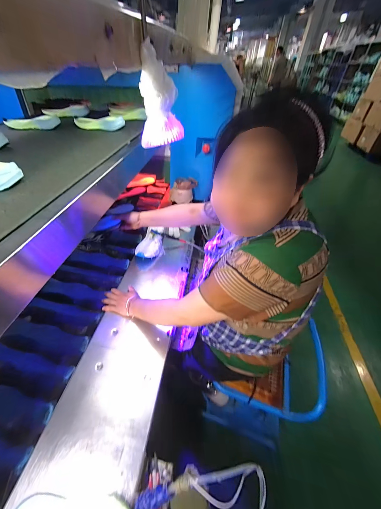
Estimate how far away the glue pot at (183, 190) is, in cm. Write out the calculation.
Opposite edges: (172, 186), (196, 186)
True size ≈ 13.4 cm
Size in pixels = 196 − 172 = 24 px
Focal length ≈ 220 px
Depth = focal length × true size ÷ size in pixels = 220 × 13.4 ÷ 24 = 122.8 cm
